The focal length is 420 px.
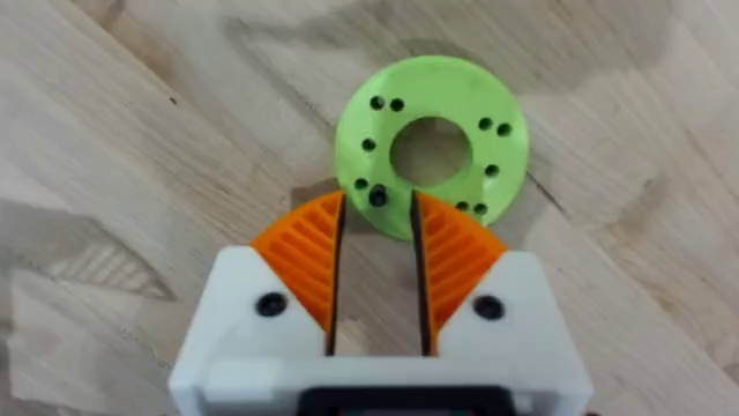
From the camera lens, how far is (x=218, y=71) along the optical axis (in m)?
0.21

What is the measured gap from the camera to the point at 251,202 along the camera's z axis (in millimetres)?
227

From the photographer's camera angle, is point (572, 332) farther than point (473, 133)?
Yes

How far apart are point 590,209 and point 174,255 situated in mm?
227

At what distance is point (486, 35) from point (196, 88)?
5.69 inches

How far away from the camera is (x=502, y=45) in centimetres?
20.1

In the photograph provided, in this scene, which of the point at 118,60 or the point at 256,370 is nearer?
the point at 256,370

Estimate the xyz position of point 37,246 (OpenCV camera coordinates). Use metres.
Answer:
(-0.192, 0.025, 0.240)

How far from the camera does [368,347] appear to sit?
248mm

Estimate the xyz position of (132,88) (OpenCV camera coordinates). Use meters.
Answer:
(-0.123, -0.058, 0.214)

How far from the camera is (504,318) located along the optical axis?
11.7 cm

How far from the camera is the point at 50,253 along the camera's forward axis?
0.790 feet

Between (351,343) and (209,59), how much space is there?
0.17 meters

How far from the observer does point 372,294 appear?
239 mm

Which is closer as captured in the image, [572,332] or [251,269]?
[251,269]

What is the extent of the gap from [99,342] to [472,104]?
10.11 inches

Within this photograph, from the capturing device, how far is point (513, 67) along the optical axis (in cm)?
20.3
